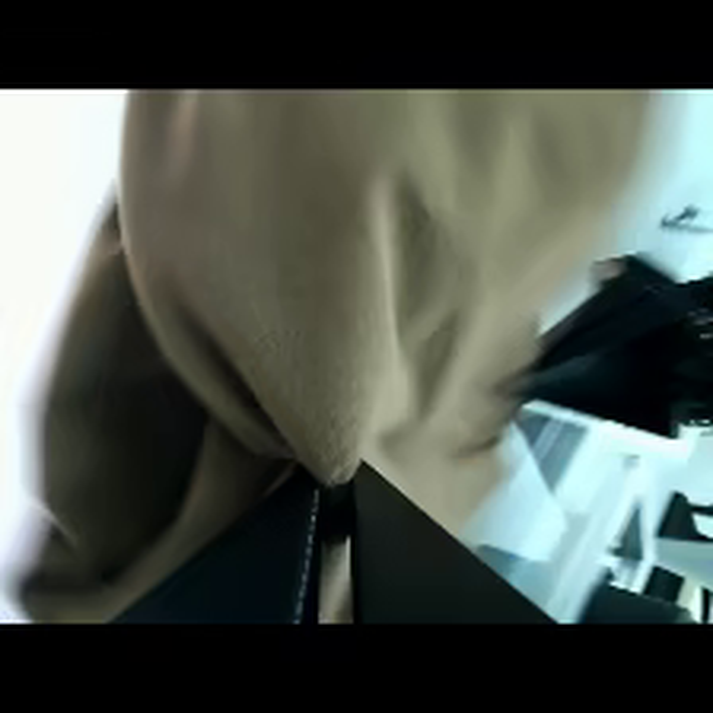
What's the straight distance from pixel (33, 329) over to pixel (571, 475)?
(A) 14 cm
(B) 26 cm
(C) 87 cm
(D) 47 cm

D

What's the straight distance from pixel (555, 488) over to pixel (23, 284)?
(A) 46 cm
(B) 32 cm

A

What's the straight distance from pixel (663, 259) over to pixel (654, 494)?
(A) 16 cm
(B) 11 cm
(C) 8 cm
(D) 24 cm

D

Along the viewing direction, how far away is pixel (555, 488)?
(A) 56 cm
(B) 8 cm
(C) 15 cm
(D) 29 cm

A

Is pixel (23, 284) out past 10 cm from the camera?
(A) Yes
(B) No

A

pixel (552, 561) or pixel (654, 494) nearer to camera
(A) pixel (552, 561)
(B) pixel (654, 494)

A

